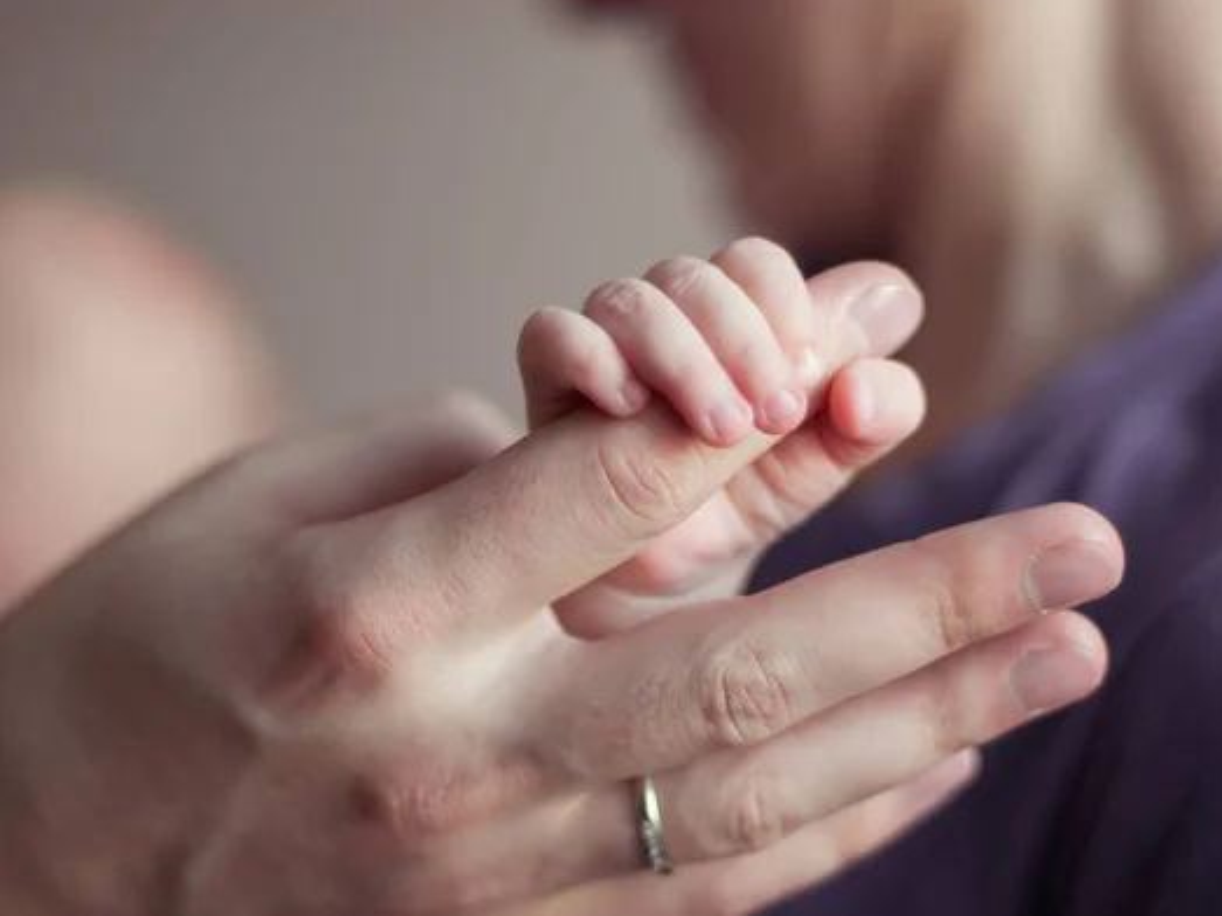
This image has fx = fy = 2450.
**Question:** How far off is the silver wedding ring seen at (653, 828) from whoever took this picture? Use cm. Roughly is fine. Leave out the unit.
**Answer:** 42

